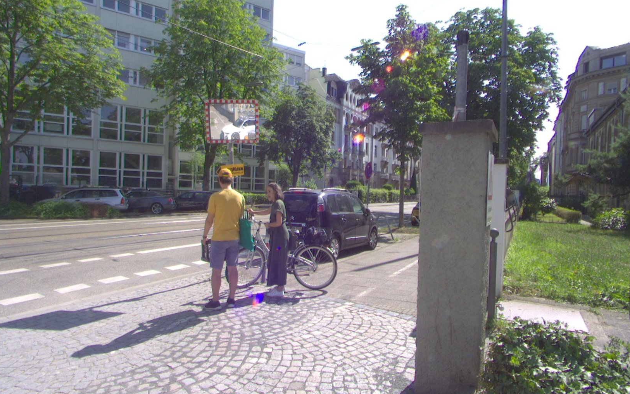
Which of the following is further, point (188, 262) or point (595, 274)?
point (188, 262)

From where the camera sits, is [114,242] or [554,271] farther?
[114,242]

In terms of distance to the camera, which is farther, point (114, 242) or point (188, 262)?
point (114, 242)

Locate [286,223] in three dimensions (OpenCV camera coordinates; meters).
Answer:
(-0.44, 0.39, 5.80)

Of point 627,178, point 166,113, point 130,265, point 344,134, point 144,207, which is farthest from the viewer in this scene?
point 344,134

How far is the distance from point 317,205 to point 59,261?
5.49 m

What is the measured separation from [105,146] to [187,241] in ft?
78.0

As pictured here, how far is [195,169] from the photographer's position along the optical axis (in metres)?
36.0

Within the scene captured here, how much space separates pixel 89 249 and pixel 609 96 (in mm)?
54717

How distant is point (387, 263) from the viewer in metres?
8.46

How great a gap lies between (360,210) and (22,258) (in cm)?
779

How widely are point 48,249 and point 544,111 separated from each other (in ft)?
106

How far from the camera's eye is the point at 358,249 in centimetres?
1105

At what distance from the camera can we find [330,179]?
60.6m

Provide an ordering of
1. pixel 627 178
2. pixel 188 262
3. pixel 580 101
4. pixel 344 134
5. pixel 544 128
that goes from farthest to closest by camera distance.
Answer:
pixel 344 134 > pixel 580 101 > pixel 544 128 > pixel 627 178 > pixel 188 262

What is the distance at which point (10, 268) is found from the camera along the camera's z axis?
689 cm

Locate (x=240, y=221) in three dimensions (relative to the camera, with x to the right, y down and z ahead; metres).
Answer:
(-0.99, 0.31, 5.02)

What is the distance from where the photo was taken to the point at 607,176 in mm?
15812

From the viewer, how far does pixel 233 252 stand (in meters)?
4.99

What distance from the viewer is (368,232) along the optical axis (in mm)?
10808

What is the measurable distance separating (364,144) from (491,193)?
68765 mm

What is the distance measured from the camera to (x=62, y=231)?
39.6 feet

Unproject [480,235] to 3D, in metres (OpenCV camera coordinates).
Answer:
(1.14, 0.26, 2.65)
